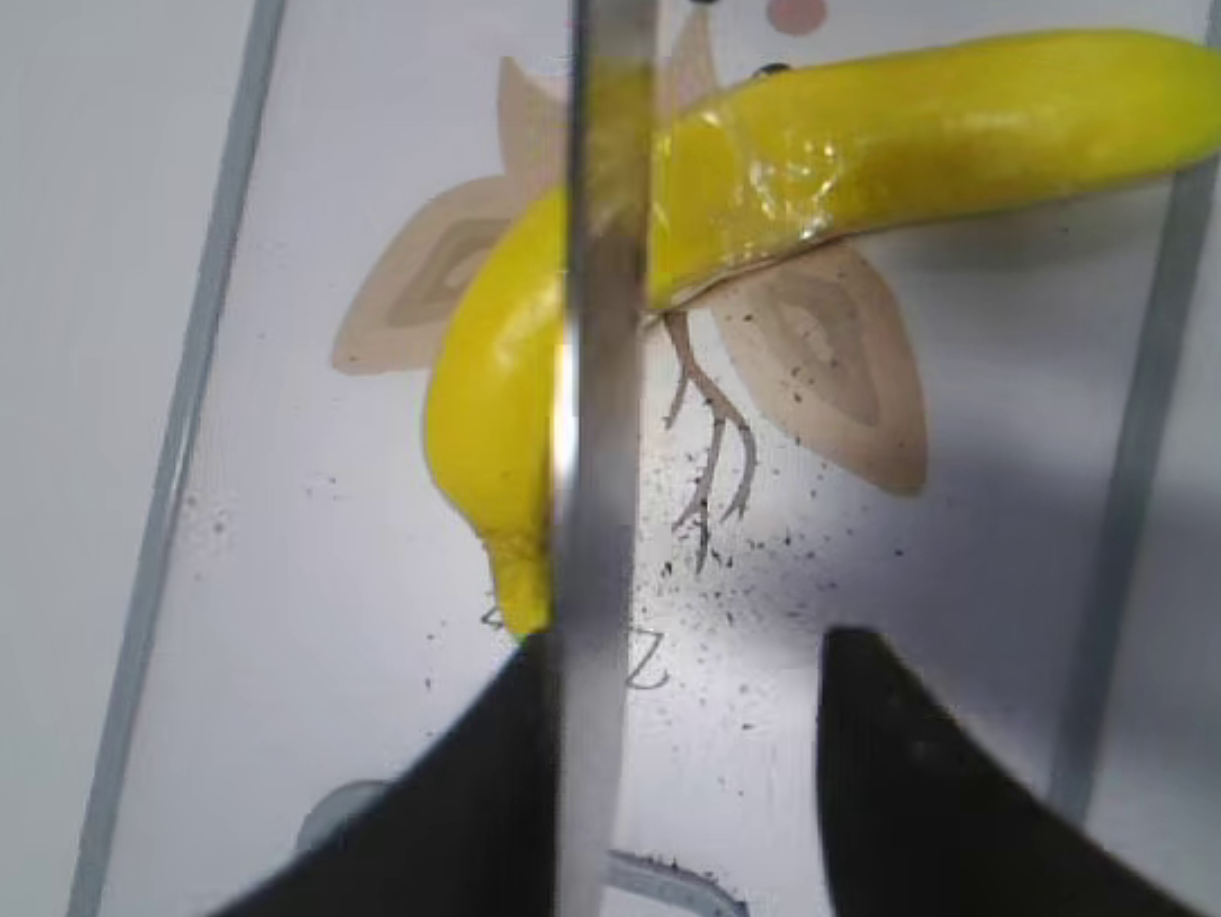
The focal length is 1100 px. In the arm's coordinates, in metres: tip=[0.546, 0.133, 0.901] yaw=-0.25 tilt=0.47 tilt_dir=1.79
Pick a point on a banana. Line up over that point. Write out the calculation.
Banana: at (798, 158)
Spot straight below the gripper: (819, 601)
Error right in the image ≈ -0.001 m
Error up in the image ≈ 0.089 m
Image right, in the arm's axes = (cos(yaw), sin(yaw)) = (cos(-0.25), sin(-0.25)) = (0.969, -0.247)
Image up, in the arm's axes = (-sin(yaw), cos(yaw)) = (0.247, 0.969)
Move = error right × image right + error up × image up = -0.001 × (0.969, -0.247) + 0.089 × (0.247, 0.969) = (0.021, 0.086) m
Target = tip + move = (0.546, 0.133) + (0.021, 0.086) = (0.567, 0.219) m
Distance to move = √(0.021² + 0.086²) = 0.089 m
Lined up already (within 0.02 m)? 0.089 ≥ 0.02, so no
